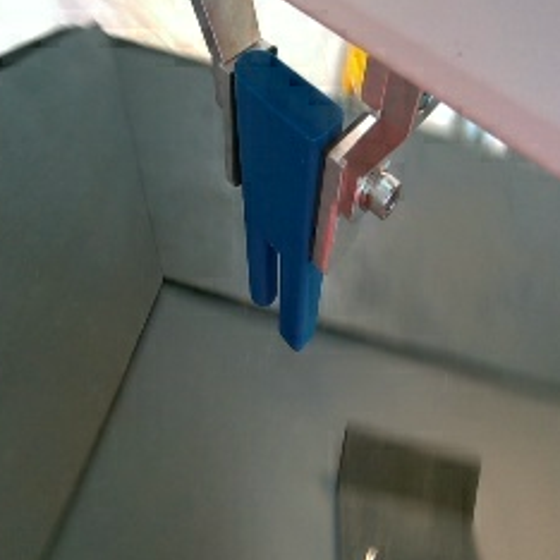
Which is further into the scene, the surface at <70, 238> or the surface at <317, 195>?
The surface at <70, 238> is farther.
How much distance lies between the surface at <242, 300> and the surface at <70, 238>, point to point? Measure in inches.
That's roughly 7.3 in.
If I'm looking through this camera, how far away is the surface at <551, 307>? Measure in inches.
It's 18.1 in away.
